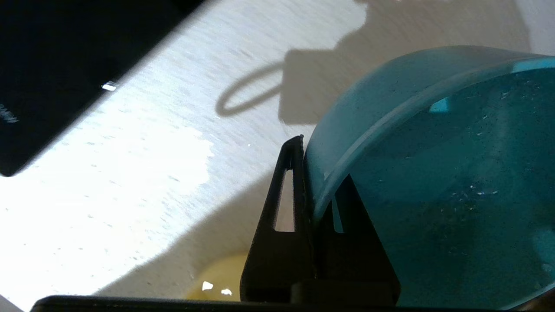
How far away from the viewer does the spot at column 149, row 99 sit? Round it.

roughly 25 cm

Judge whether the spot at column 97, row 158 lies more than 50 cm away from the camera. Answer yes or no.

no

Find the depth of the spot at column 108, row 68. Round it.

roughly 23 cm

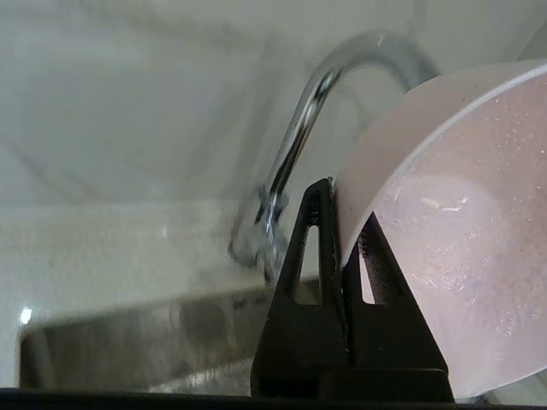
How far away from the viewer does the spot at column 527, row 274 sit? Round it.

roughly 17 cm

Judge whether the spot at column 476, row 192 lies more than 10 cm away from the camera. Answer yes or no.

yes

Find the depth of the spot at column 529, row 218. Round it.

roughly 16 cm

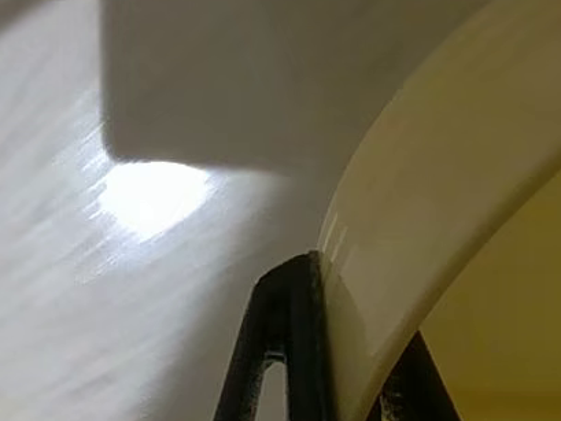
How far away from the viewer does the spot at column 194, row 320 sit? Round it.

roughly 21 cm

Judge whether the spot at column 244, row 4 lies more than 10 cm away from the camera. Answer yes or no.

yes

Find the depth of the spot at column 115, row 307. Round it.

roughly 21 cm

